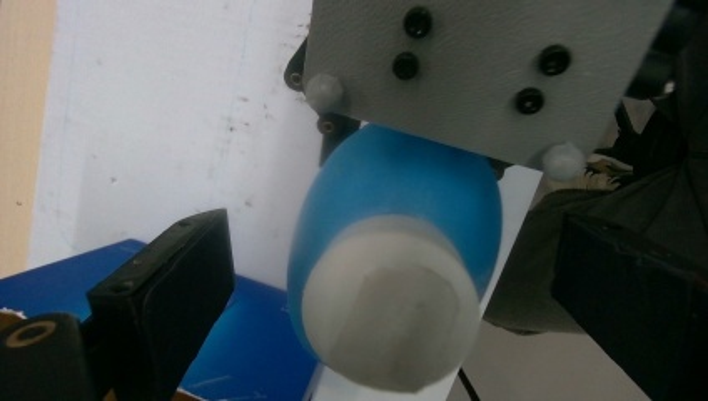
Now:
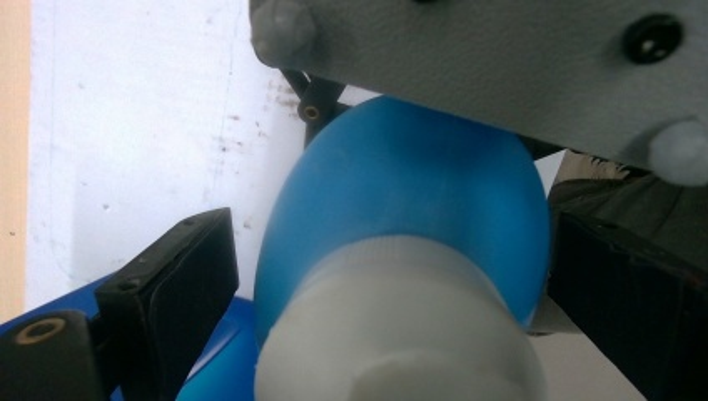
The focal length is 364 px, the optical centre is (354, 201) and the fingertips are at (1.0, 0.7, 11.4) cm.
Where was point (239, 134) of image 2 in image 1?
[247, 115]
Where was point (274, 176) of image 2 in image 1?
[279, 157]
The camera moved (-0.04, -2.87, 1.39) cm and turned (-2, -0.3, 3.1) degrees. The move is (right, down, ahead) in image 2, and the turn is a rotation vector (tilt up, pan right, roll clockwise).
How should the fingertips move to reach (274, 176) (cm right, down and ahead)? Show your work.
In image 1: (279, 157)
Lens distortion: small
Without the rotation = (279, 157) rotated by (2, 0.3, -3.1) degrees = (278, 148)
Parallax in y = 148 - 176 = -28 px
Pixels from centre = 148 - 201 = -53 px
Depth = (focal length * move down - pixels from centre * move ahead) / parallax = (364 * (-2.87) - (-53) * 1.39) / (-28) = (-1044.68 - (-73.67)) / (-28) = -971.01 / (-28) = 34.7 cm
Right of the camera = (x - centre x) * depth / focal length = (274 - 354) * 34.7 / 364 = -7.6 cm
Down from the camera = (y - centre y) * depth / focal length = (176 - 201) * 34.7 / 364 = -2.4 cm
Offset = (right, down, depth) - fingertips = (-7.6, -2.4, 34.7) - (1.0, 0.7, 11.4) = (-8.6, -3.1, 23.3) cm
Between the fingers? no
